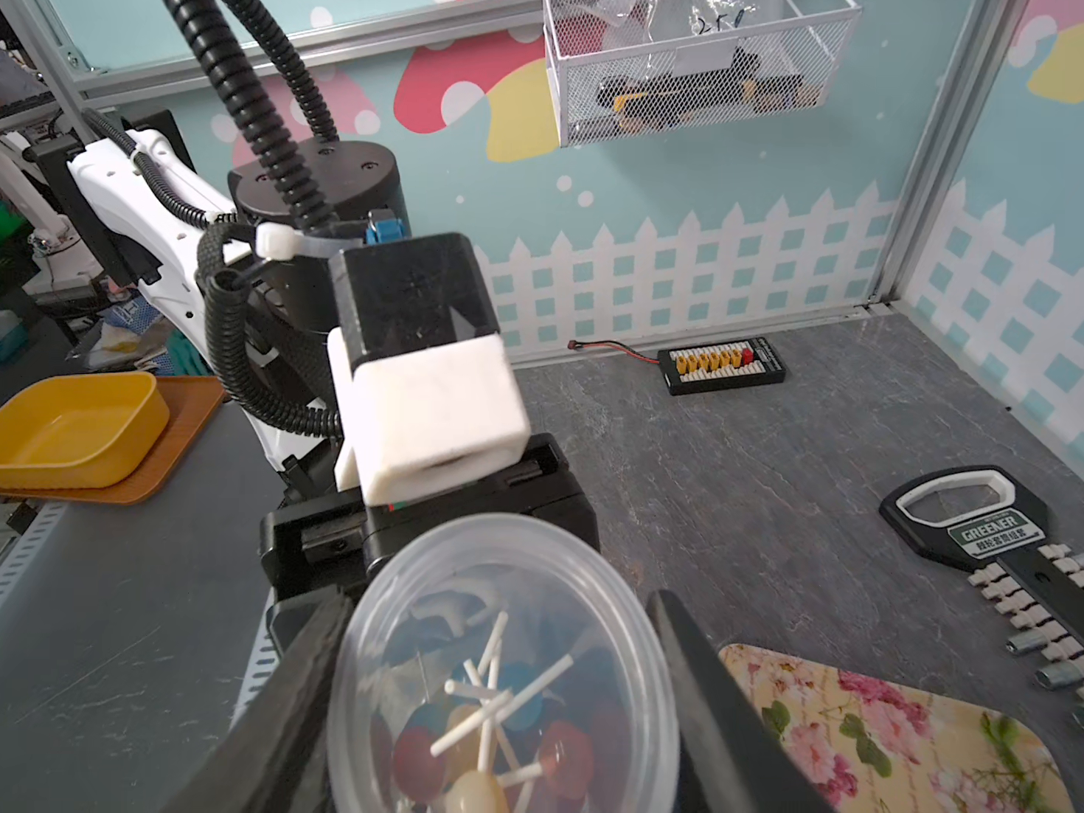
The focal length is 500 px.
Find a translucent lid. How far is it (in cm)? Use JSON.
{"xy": [589, 722], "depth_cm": 8.1}
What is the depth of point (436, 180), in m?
0.66
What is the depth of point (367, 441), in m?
0.09
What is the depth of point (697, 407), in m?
0.64
